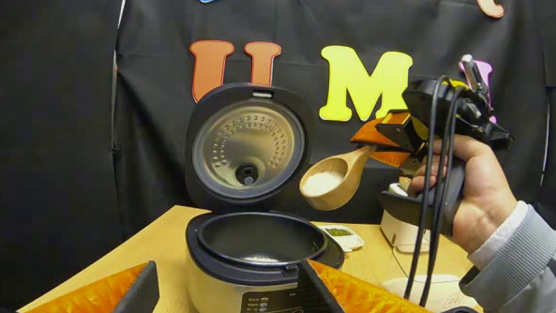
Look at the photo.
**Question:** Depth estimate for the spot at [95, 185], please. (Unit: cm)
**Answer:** About 86.0 cm.

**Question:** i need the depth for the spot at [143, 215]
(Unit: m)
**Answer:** About 0.963 m.

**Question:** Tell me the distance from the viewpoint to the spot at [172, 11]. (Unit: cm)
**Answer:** About 89.6 cm.

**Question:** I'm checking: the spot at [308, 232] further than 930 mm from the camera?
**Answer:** No.

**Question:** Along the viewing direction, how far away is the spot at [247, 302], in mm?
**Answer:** About 318 mm.

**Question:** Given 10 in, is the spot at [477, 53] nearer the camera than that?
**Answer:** No.

